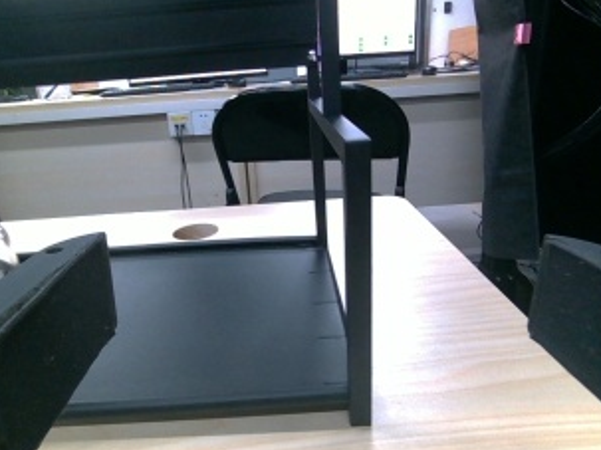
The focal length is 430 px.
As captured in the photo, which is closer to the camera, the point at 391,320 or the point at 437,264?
the point at 391,320

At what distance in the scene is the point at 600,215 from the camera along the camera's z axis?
4.138ft

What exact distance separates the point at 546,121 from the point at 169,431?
1.377m

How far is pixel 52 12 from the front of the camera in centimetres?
31.0

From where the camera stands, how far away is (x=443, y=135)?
1704 mm

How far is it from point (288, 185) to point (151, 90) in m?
0.723

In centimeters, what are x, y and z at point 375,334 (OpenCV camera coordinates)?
(5.6, 8.2, 32.8)

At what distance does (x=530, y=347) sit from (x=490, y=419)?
0.080 meters

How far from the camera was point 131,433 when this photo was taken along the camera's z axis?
24.4 cm

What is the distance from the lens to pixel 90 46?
0.320 m

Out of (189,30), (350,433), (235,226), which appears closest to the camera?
(350,433)

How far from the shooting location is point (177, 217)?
0.588 meters

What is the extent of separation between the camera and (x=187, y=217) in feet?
1.922

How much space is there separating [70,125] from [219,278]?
57.76 inches

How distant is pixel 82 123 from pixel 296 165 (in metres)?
0.815

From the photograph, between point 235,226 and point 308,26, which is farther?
point 235,226

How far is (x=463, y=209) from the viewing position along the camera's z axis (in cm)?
183.4

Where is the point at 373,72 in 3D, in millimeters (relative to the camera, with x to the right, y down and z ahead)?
(295, -618, 1760)

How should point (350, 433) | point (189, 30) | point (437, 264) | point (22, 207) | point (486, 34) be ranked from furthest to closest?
point (22, 207), point (486, 34), point (437, 264), point (189, 30), point (350, 433)

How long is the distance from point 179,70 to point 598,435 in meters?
0.353

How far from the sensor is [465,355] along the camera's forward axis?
0.984 ft

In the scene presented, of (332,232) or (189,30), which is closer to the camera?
(189,30)

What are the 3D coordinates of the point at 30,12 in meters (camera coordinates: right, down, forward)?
(-0.201, -0.158, 0.309)
